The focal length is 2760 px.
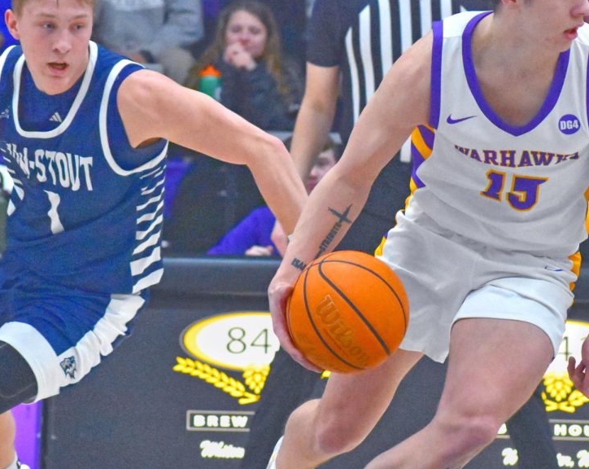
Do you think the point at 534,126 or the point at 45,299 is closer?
the point at 534,126

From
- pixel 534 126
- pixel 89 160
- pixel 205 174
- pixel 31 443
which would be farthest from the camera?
pixel 205 174

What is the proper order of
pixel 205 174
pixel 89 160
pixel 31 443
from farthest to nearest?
1. pixel 205 174
2. pixel 31 443
3. pixel 89 160

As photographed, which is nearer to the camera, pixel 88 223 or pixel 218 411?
pixel 88 223

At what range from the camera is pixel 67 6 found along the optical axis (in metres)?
7.58

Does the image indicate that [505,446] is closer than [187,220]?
Yes

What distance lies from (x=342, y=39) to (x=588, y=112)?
2971 mm

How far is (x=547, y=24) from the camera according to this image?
6.31 m

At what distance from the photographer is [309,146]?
30.8 ft

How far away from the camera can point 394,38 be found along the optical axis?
9137mm

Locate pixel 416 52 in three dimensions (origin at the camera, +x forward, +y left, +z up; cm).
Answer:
(654, -29, 43)

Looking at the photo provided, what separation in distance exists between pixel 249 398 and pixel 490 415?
4282 millimetres

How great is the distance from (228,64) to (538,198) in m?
7.06

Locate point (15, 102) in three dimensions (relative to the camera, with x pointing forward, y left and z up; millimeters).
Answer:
(7807, 789, 374)

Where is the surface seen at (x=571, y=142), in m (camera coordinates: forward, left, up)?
(6.45, -0.65, 0.22)

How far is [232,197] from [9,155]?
5165 millimetres

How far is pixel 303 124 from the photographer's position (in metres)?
9.41

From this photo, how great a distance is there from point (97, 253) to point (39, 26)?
697 millimetres

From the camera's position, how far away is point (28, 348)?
7.36 metres

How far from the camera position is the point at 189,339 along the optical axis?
10.4m

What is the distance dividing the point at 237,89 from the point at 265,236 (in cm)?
208

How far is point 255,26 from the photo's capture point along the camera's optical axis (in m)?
13.7

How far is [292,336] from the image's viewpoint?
6396 millimetres
